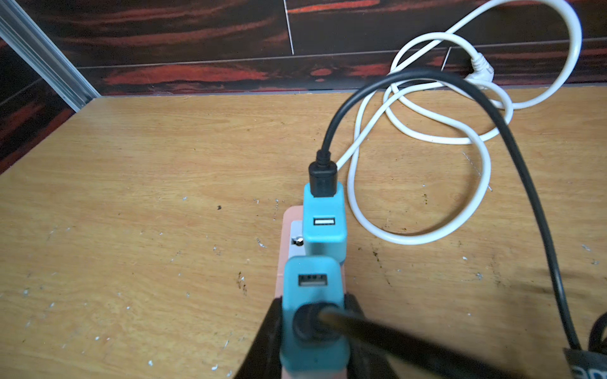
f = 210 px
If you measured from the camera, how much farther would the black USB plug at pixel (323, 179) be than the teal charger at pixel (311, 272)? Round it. 3 cm
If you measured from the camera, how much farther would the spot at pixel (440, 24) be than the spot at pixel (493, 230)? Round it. 9 cm
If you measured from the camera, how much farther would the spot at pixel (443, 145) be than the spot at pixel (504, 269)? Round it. 8 cm
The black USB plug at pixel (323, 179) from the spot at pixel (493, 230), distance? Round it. 17 cm
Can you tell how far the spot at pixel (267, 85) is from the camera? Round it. 37 cm
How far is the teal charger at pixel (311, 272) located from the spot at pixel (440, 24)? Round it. 34 cm
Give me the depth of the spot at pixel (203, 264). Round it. 20 cm
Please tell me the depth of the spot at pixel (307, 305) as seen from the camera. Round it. 7 cm
